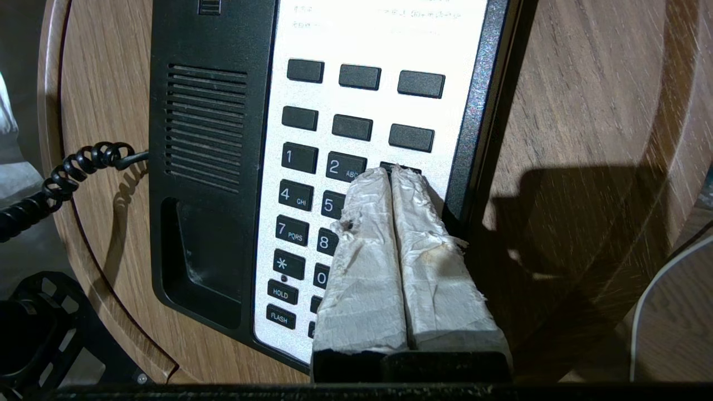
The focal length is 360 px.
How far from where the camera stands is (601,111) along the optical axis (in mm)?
138

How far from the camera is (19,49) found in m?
0.381

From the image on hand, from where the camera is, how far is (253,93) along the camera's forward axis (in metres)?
0.145

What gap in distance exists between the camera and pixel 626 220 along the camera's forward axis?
0.135m

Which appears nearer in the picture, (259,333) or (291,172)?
(291,172)

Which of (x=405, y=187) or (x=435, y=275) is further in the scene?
(x=405, y=187)

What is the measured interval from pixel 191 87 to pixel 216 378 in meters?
0.178

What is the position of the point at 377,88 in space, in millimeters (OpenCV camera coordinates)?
(7, -40, 125)

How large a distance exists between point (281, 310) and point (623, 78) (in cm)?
16.8

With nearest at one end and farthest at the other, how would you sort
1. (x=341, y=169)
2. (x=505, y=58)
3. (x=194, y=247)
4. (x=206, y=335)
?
(x=505, y=58) → (x=341, y=169) → (x=194, y=247) → (x=206, y=335)

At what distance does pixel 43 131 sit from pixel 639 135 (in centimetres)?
37.9

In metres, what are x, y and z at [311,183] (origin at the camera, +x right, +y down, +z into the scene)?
(-0.018, -0.007, 0.142)

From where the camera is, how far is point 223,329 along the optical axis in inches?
7.12

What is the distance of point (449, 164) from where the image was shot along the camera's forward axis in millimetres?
119

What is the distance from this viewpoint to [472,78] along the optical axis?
112 millimetres

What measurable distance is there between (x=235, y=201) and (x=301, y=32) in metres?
0.076

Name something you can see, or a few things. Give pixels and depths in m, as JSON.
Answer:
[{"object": "keys", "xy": [298, 157], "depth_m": 0.142}]

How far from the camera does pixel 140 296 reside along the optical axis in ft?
0.817
